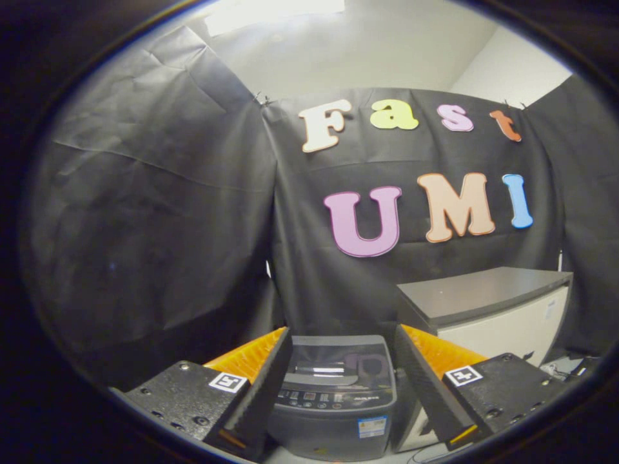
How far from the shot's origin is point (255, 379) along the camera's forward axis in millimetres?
75

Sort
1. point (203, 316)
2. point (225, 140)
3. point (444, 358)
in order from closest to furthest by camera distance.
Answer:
point (444, 358), point (203, 316), point (225, 140)

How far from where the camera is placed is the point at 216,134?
0.583 meters

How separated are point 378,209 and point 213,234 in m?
0.516

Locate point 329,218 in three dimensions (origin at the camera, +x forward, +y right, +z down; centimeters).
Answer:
(71.1, 6.8, -5.4)

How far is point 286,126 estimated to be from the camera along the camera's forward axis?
77.2cm

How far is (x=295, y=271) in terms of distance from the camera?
72.2 centimetres

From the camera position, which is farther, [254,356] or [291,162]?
[291,162]

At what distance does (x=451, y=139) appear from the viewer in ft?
1.970

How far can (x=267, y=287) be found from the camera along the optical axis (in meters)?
0.748

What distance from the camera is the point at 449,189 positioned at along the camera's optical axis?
1.965ft

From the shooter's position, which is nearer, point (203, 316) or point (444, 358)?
point (444, 358)

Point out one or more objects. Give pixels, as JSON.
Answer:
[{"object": "small grey top-loading washing machine", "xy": [337, 393]}]

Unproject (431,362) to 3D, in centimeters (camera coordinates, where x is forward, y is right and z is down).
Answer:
(7.4, 5.8, 7.7)

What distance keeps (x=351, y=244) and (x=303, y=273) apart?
0.665ft

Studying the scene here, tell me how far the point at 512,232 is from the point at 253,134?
1099 mm

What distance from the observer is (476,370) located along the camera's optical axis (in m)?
0.048

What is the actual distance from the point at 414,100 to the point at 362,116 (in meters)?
0.265
